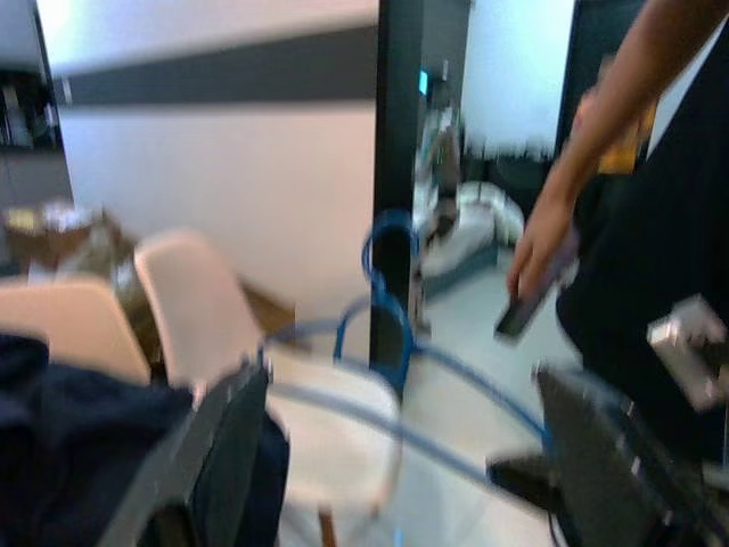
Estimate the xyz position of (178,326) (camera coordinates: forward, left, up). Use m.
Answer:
(0.884, 0.363, -0.107)

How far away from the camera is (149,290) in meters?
0.841

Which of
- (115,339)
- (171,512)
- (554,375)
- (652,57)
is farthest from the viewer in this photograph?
(115,339)

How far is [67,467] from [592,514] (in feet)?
1.098

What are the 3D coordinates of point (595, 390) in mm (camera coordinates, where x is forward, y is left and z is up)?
(91, -44, -24)

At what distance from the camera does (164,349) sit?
844 millimetres

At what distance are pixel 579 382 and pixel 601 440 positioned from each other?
14 millimetres

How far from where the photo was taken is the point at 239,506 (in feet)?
0.300

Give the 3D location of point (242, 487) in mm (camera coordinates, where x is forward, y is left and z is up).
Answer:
(93, 25, -43)

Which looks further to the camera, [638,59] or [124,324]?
[124,324]

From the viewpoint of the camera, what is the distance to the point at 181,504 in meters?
0.067

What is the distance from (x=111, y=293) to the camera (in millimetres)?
823

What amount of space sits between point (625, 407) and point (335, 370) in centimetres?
97.4

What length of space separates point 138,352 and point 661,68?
87.0cm

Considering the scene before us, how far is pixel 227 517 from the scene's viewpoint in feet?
0.273

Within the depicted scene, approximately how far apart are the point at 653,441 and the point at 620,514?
1.3cm

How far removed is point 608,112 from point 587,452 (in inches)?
22.47

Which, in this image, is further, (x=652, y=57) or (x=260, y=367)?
(x=652, y=57)

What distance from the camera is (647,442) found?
79 millimetres

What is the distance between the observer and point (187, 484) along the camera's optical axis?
6.9 cm

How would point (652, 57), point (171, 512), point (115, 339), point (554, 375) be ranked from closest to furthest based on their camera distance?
point (171, 512) → point (554, 375) → point (652, 57) → point (115, 339)

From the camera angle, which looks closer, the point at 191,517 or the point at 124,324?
the point at 191,517

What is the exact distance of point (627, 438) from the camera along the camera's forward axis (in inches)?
3.13
